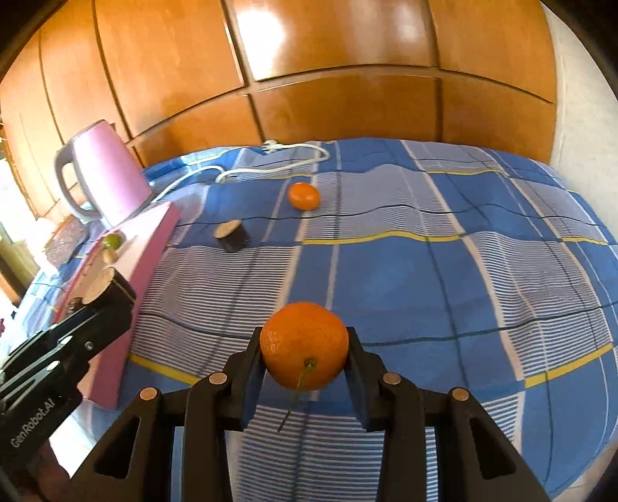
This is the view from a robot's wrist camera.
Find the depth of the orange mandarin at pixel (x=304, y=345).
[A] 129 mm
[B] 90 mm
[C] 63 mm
[B] 90 mm
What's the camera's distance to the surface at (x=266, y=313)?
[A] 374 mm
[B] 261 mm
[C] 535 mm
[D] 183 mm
[D] 183 mm
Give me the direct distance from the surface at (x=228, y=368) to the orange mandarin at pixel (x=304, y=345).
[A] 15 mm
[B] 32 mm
[B] 32 mm
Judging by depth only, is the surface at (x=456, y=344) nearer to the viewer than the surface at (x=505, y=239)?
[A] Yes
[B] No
[A] Yes
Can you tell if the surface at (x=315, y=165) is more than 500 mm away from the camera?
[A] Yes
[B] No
[B] No
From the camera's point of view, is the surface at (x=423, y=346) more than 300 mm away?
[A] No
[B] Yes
[A] No
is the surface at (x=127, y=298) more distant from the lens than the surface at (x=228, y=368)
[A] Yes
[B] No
[A] Yes
